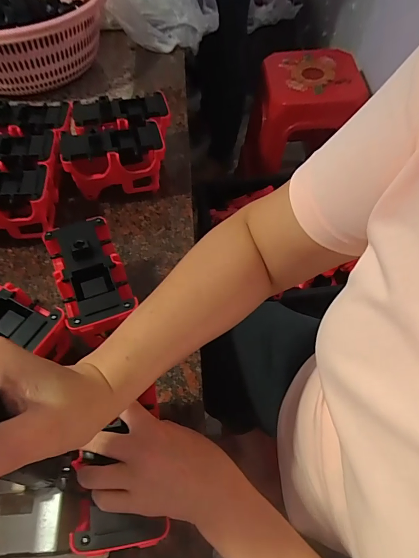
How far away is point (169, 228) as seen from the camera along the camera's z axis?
1.913 ft

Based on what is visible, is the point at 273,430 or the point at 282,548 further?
the point at 273,430

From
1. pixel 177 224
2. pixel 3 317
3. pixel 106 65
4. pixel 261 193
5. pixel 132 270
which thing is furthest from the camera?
pixel 261 193

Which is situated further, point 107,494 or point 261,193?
point 261,193

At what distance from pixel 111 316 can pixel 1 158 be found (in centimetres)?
33.0

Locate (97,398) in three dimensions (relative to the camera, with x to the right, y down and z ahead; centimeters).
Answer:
(-6.6, 7.1, 19.7)

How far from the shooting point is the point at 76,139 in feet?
1.844

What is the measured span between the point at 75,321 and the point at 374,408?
0.970ft

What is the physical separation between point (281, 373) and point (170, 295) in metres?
0.372

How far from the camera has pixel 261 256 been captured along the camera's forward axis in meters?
0.313

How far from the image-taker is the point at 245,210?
335mm

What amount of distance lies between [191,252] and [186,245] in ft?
0.786

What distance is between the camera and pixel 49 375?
18.2 centimetres

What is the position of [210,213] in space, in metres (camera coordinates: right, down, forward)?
(0.000, -0.181, 1.078)

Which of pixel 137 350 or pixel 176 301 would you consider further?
pixel 176 301

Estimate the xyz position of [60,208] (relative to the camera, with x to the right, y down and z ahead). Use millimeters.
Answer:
(-260, -117, 627)

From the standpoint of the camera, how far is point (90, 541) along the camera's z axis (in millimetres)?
249

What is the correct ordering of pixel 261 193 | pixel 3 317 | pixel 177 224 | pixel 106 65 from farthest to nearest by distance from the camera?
1. pixel 261 193
2. pixel 106 65
3. pixel 177 224
4. pixel 3 317

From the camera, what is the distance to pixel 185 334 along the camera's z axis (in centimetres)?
26.9

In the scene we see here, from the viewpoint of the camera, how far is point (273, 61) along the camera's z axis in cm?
130.6

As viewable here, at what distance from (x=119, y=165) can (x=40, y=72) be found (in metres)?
0.348

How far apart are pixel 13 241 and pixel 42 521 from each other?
419 mm

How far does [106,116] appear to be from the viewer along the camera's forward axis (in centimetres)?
59.2
